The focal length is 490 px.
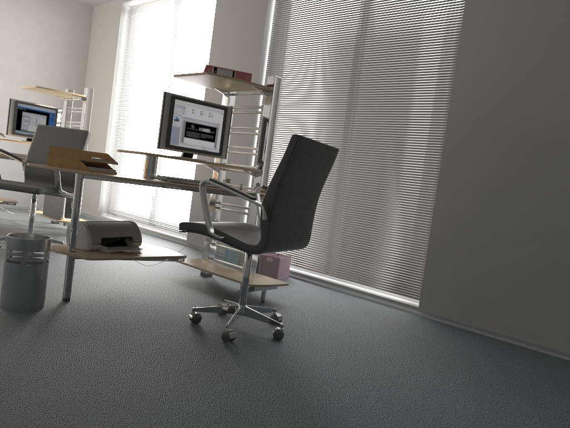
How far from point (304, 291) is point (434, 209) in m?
1.17

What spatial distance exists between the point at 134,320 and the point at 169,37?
4432 millimetres

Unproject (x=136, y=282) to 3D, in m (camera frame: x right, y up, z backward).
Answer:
(-1.03, -0.47, -3.43)

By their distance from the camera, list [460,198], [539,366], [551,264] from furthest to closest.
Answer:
1. [460,198]
2. [551,264]
3. [539,366]

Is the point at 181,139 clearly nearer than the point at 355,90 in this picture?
Yes

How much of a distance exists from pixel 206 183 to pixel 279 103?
7.95ft

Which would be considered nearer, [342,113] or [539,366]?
[539,366]

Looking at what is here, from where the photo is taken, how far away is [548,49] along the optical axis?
10.2ft

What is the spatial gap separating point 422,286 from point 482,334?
1.73 ft

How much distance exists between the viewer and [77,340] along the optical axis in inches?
86.1

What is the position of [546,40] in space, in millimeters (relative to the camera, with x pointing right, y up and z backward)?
(1660, 1098, -3135)

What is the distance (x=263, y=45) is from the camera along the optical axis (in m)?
4.83

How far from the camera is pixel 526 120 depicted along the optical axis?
3.19m

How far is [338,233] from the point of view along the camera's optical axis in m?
4.21

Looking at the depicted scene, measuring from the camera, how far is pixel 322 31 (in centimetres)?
442

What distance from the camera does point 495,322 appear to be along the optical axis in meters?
3.26

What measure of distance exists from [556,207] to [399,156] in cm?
120

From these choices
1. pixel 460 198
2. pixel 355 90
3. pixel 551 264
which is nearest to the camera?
pixel 551 264

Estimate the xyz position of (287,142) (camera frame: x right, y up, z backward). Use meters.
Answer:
(0.02, 0.67, -4.64)

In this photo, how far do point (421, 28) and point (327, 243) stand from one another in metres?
1.87

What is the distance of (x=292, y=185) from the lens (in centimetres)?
243

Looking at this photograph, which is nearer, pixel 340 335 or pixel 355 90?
pixel 340 335

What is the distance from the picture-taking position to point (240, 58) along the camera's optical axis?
502 centimetres
